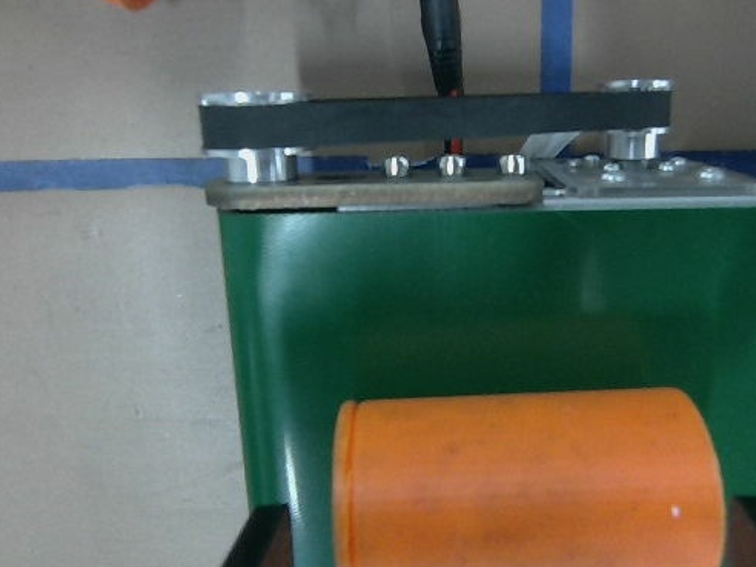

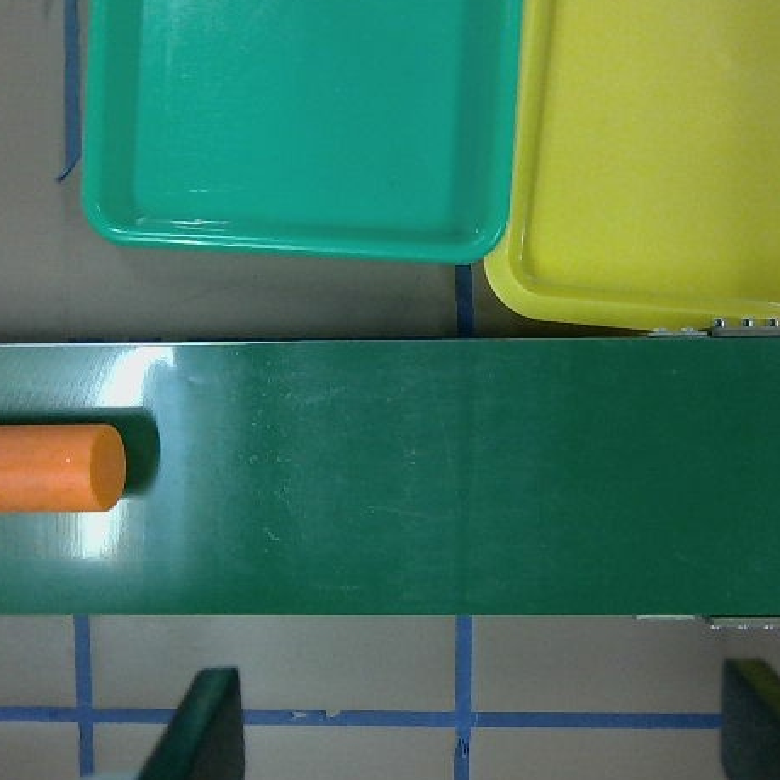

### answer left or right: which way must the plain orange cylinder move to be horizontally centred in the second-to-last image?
left

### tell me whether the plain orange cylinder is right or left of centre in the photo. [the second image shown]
left

